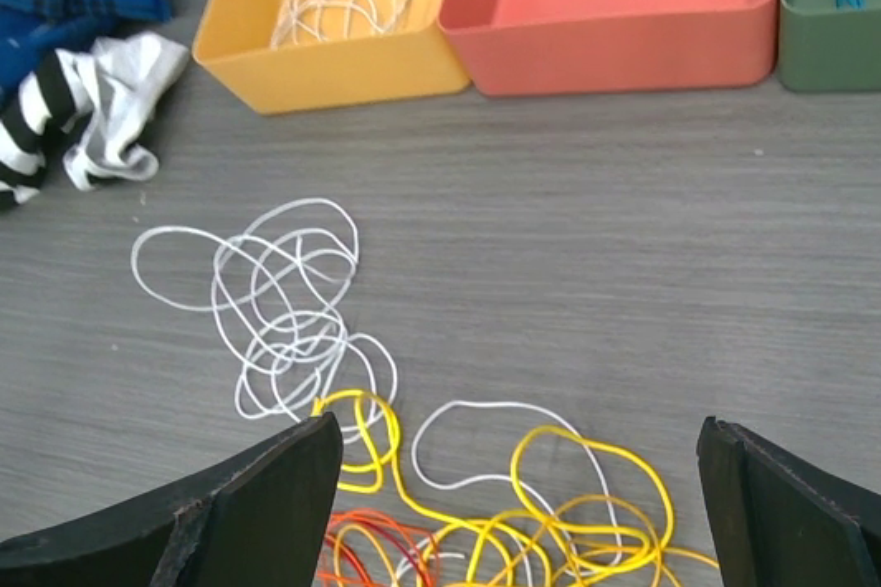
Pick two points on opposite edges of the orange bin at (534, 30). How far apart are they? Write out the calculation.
Physical span ~ 17.4 cm
Edges: (445, 30), (776, 30)
Span in the image = 776 - 445 = 331 px
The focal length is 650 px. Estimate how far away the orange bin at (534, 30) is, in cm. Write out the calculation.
Distance from the camera = focal length * physical span / span in the image = 650 * 17.4 / 331 = 34.2 cm
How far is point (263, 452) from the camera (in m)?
0.12
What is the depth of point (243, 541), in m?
0.10
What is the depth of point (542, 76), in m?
0.38
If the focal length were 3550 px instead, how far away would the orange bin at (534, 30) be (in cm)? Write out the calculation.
Distance from the camera = focal length * physical span / span in the image = 3550 * 17.4 / 331 = 186.6 cm
